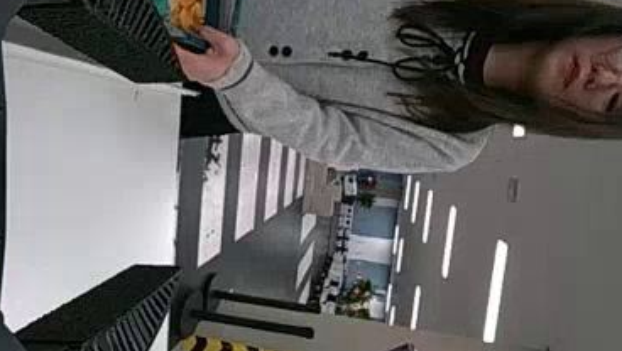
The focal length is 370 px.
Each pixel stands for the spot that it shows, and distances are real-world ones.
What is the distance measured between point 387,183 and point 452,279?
893.9 centimetres

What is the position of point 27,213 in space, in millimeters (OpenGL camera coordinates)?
(-325, -44, -419)

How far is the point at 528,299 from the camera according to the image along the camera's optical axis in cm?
331.1

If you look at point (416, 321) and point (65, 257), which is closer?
point (65, 257)

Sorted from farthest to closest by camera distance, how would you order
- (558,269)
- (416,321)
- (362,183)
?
(362,183), (416,321), (558,269)

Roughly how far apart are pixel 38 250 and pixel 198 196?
214.7cm

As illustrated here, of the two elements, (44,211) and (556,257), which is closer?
(44,211)

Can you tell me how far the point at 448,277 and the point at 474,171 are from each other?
6.352ft

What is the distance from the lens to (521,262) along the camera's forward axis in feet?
11.561

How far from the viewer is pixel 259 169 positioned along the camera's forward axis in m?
3.843

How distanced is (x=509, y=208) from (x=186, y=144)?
3445 millimetres

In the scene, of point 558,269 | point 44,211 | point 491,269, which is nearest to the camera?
point 44,211

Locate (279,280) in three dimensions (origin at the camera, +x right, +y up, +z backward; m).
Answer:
(-0.471, -1.599, -5.548)

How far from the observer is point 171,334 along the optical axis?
2.351m

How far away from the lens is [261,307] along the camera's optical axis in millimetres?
3231

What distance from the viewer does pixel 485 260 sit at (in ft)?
14.715

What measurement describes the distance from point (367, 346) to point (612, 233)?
1799 millimetres

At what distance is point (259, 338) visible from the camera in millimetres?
2642

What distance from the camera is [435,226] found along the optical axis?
24.945 feet

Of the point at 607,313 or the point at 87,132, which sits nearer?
the point at 87,132

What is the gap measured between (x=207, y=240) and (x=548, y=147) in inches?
120.19

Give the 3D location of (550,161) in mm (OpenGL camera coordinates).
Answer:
(2120, 127, -3214)

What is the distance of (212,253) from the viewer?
2863mm
